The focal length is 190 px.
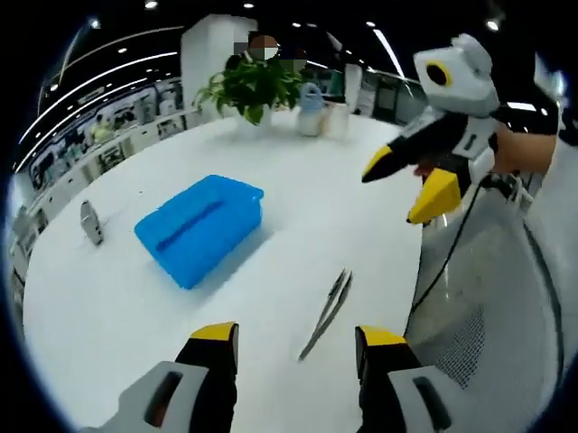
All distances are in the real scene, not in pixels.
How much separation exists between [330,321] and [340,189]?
0.873 feet

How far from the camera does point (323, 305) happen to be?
0.650 ft

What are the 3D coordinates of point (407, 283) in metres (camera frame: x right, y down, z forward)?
(0.143, 0.067, 0.220)

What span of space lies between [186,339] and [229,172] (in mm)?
362

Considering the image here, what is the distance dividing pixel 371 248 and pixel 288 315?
0.501 ft

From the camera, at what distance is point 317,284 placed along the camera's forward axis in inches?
8.54

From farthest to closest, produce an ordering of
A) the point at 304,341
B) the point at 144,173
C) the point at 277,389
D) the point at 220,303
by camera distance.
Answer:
the point at 144,173
the point at 220,303
the point at 304,341
the point at 277,389

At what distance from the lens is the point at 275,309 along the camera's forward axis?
0.627 feet

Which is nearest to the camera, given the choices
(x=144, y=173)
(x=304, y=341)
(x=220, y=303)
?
(x=304, y=341)

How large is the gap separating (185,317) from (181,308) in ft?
0.044

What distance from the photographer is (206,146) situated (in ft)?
1.835

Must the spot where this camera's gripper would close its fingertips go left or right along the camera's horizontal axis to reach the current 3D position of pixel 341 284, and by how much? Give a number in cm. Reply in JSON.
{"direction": "right", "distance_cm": 4.5}

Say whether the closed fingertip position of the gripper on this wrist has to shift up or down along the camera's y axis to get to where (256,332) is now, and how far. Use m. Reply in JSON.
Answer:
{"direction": "down", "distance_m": 0.041}

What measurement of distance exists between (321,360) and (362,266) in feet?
0.430

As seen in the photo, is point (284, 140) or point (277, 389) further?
point (284, 140)

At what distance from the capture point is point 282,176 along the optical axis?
1.305ft

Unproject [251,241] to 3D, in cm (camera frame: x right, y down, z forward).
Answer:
(-6.8, 1.0, 25.9)

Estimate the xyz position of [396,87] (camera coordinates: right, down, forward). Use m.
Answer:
(2.378, -3.620, 3.218)

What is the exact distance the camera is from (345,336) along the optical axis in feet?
0.567

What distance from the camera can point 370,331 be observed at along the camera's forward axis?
88 mm

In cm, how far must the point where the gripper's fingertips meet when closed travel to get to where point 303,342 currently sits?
7.1

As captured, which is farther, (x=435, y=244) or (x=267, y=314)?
(x=435, y=244)

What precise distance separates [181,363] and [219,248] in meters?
0.175

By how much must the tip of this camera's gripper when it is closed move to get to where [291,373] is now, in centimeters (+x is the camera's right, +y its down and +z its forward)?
(-1.2, 7.2, 2.7)

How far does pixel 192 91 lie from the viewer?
206.2cm

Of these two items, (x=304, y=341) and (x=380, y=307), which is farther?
(x=380, y=307)

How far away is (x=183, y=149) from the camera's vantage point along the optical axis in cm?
55.7
